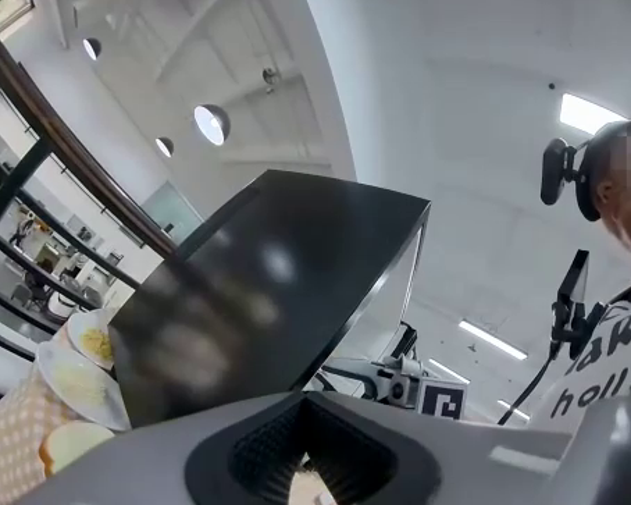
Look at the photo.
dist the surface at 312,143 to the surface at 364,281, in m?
Somewhere around 3.15 meters.

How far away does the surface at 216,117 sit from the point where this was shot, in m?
The surface at 216,117 sits about 2.00 meters away.

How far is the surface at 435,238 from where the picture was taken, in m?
Somewhere near 3.08 meters.

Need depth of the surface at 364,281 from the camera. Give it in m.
Around 0.20 meters.

